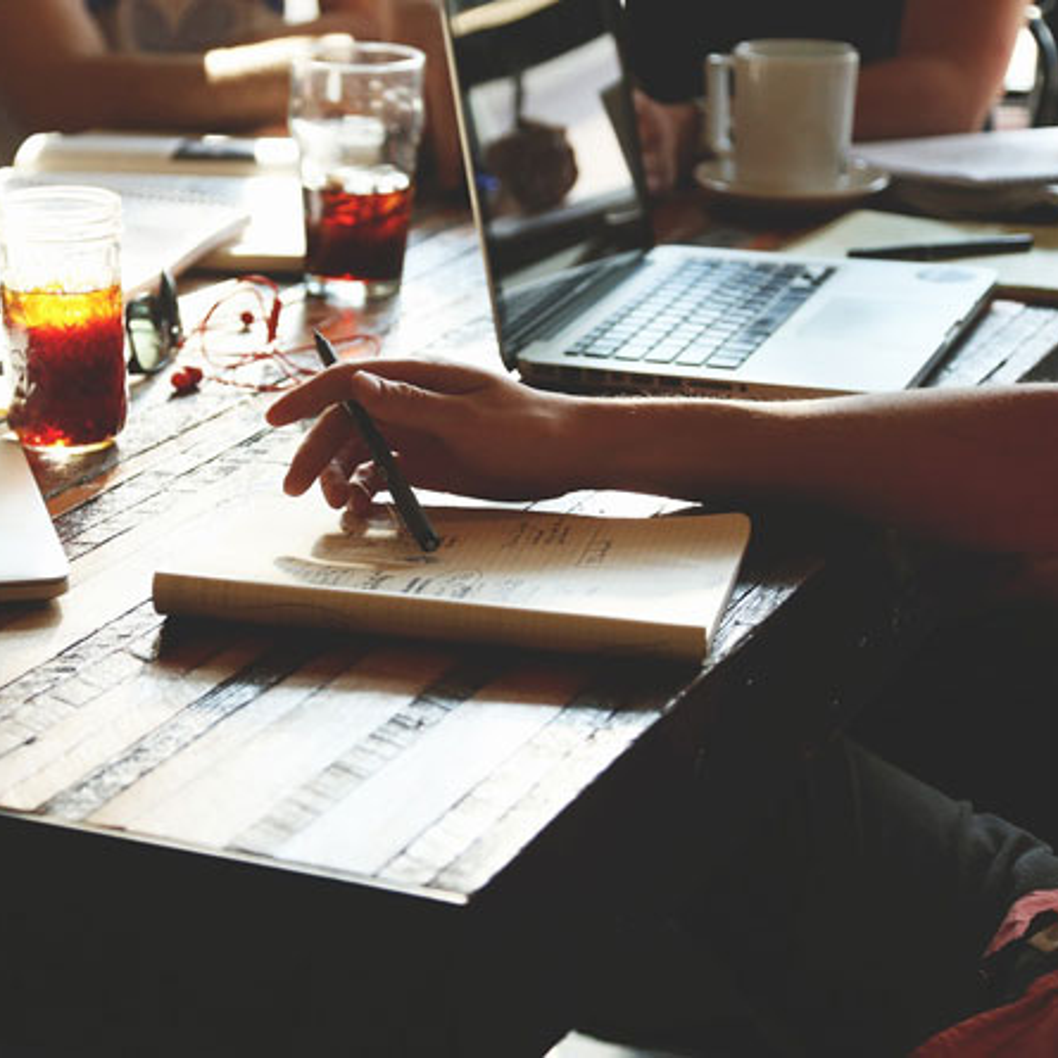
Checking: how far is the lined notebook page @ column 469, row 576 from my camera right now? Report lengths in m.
1.15
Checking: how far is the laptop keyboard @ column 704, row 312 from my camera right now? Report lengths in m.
1.57
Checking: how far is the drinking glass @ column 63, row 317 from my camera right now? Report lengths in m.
1.33
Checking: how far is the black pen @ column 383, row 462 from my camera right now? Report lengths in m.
1.21
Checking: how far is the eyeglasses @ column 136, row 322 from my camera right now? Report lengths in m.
1.47
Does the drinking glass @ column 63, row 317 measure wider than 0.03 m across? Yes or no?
Yes.
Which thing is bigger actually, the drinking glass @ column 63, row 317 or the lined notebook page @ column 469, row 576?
lined notebook page
